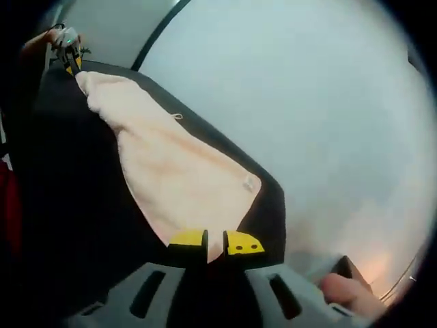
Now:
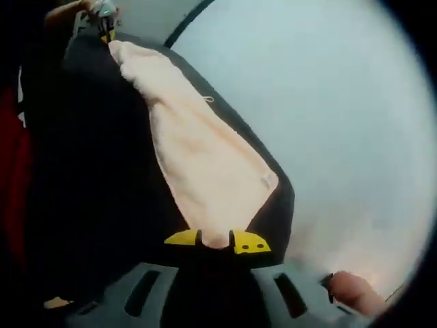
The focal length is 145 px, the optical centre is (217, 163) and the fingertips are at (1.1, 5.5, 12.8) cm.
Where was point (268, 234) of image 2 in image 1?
[261, 233]
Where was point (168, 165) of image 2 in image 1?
[137, 189]
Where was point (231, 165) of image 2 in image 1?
[204, 178]
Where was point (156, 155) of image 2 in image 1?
[125, 182]
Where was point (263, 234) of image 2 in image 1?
[256, 233]
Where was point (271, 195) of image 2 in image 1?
[256, 197]
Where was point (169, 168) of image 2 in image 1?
[138, 192]
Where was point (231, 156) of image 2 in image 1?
[204, 169]
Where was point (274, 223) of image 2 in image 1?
[267, 223]
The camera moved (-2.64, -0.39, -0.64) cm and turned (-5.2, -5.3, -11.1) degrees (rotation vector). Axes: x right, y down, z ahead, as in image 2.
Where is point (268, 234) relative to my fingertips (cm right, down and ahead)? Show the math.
Same point in image 1: (261, 233)
Lens distortion: too large to triangulate
Estimated depth ≈ 24.2 cm
Right of the camera ≈ 9.8 cm
Down from the camera ≈ 13.6 cm
From the fingertips = (right, down, depth) − fingertips = (9.8, 13.6, 24.2) − (1.1, 5.5, 12.8) = (8.7, 8.1, 11.4) cm
Between the fingers? no
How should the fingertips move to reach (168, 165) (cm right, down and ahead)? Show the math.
Same point in image 1: (137, 189)
Lens distortion: too large to triangulate
Estimated depth ≈ 18.0 cm
Right of the camera ≈ -6.3 cm
Down from the camera ≈ 0.2 cm
From the fingertips = (right, down, depth) − fingertips = (-6.3, 0.2, 18.0) − (1.1, 5.5, 12.8) = (-7.4, -5.3, 5.2) cm
Between the fingers? no
